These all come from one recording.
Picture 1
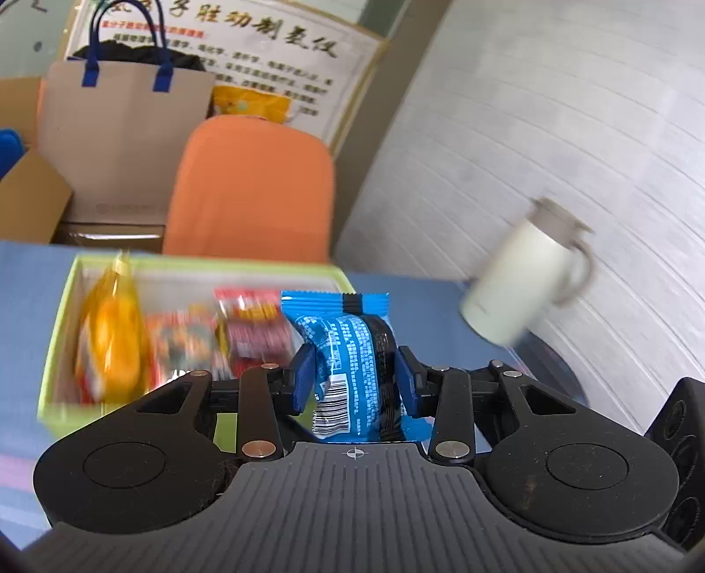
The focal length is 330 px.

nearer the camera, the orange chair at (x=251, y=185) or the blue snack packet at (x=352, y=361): blue snack packet
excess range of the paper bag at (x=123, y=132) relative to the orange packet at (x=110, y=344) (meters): 0.35
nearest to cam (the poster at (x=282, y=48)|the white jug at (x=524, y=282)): white jug
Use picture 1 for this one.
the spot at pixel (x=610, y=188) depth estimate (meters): 0.45
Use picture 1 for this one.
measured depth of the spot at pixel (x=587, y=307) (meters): 0.49
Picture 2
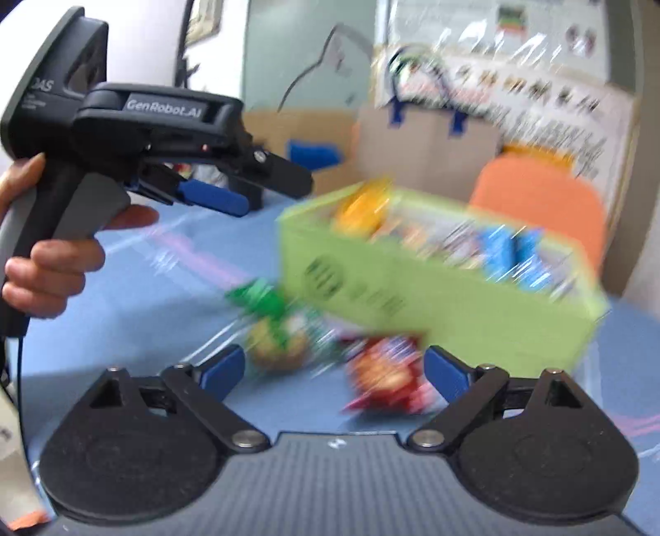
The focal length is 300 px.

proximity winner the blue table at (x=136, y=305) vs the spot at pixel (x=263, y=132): blue table at (x=136, y=305)
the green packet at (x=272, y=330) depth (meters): 0.23
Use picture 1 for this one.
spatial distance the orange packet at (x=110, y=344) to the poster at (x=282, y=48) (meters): 0.90
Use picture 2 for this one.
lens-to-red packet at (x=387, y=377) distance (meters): 0.20
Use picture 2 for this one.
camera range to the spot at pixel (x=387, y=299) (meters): 0.26
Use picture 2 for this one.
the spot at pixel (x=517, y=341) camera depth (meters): 0.21
